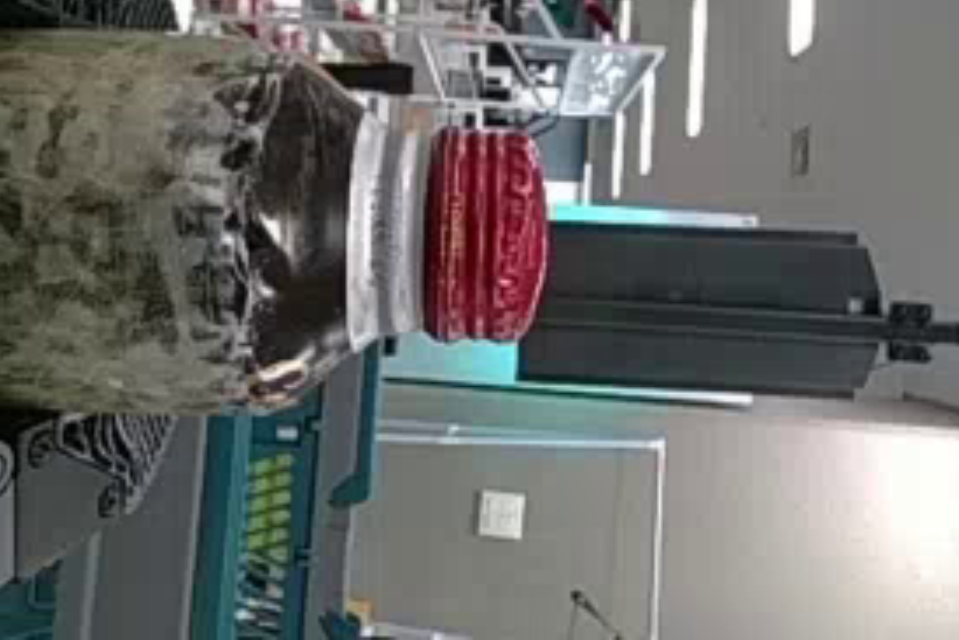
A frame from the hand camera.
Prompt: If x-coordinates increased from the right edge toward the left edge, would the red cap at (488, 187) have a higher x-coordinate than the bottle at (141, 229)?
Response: no

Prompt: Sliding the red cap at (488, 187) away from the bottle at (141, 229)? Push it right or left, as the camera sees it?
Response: right

